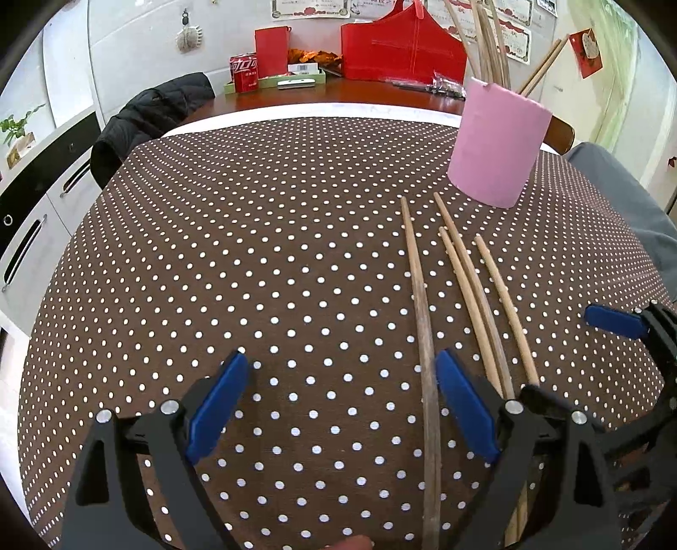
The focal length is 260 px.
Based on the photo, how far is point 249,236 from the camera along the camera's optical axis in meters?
0.16

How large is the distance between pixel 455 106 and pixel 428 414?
664 millimetres

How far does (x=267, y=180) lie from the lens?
20.8cm

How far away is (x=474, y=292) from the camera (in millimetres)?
142

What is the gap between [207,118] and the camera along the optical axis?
0.37 meters

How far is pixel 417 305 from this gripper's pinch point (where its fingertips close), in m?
0.05

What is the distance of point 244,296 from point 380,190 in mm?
136

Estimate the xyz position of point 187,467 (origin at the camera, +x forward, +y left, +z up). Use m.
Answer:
(0.044, 0.038, -0.046)

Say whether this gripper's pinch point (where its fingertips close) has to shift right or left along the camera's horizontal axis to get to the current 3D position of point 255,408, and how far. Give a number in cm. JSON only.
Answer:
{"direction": "left", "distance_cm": 3.7}

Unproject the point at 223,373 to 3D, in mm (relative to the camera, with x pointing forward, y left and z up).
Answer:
(89, 45, -35)

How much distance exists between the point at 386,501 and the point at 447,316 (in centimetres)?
9.9

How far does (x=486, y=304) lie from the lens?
134 millimetres

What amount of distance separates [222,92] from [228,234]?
712mm

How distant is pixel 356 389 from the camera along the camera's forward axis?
0.11 meters

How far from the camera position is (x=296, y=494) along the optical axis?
0.08m

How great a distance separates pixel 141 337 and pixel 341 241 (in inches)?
5.44

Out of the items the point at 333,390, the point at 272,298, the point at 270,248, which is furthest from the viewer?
the point at 270,248

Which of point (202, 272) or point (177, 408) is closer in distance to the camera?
point (177, 408)

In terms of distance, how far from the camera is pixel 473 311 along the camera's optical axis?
132 mm

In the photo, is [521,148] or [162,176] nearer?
[521,148]

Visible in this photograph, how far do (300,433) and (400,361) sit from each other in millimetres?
57

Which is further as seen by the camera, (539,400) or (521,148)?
(521,148)

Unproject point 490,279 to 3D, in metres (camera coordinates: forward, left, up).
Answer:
(0.150, -0.098, 0.002)

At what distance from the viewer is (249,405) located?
0.10 meters

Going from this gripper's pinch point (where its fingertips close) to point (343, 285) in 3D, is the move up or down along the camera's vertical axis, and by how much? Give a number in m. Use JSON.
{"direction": "up", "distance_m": 0.033}

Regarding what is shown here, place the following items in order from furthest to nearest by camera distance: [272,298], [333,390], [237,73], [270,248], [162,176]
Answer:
[237,73] > [162,176] > [270,248] > [272,298] > [333,390]

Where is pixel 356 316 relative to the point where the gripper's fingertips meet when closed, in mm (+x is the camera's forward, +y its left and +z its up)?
(2, -8, 18)
